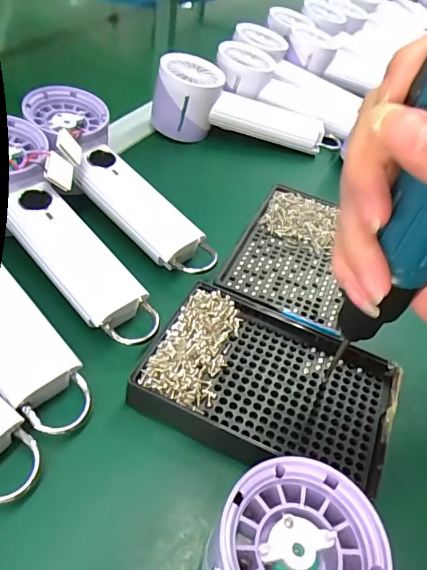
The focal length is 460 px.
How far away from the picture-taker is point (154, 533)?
0.217m

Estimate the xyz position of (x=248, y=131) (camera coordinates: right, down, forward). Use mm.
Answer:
(35, -153, 455)

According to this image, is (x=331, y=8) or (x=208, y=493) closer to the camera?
(x=208, y=493)

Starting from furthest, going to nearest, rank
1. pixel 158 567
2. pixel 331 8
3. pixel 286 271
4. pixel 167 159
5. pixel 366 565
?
pixel 331 8 > pixel 167 159 > pixel 286 271 > pixel 158 567 > pixel 366 565

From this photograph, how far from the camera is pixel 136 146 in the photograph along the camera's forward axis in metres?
0.444

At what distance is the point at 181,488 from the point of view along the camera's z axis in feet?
0.752

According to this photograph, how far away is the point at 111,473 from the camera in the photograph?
228 mm

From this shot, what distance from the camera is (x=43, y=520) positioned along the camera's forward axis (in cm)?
21.4

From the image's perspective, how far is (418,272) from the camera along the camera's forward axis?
18.3cm

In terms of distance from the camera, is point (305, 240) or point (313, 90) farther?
point (313, 90)

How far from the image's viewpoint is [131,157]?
0.448 metres

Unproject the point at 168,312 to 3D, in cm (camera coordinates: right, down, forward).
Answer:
(-3.0, 1.9, 31.0)

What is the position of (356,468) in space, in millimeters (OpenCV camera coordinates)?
(73, 93, 232)

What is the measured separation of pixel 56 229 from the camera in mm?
295

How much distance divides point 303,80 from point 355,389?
0.380 meters

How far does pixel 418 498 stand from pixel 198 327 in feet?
0.549

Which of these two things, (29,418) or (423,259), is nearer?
(423,259)

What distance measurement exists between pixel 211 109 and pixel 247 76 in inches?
2.25

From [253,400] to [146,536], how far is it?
0.279ft

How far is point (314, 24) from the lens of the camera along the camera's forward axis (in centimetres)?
56.6

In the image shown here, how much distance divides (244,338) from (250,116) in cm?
25.8

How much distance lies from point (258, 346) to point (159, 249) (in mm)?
97

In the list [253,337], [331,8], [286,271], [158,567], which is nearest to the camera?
[158,567]
